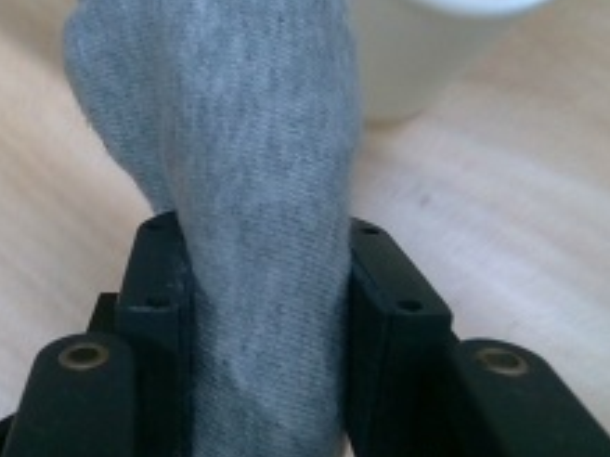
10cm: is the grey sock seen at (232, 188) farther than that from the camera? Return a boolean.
False

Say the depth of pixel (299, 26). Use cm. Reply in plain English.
In camera coordinates, pixel (299, 26) has a depth of 7.9cm.

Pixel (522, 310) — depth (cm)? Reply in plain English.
The z-distance from the camera to pixel (522, 310) is 19.7cm.

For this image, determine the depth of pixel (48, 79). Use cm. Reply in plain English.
Measured from the camera, pixel (48, 79) is 18.8cm away.

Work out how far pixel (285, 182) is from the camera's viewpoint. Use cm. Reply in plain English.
The distance between the lens and pixel (285, 182) is 7.8cm.

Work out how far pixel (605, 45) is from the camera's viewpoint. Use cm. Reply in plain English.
From where the picture was taken, pixel (605, 45) is about 22.2cm away.

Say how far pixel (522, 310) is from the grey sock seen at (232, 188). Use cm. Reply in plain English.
The distance separating pixel (522, 310) and the grey sock seen at (232, 188) is roughly 14.4cm.

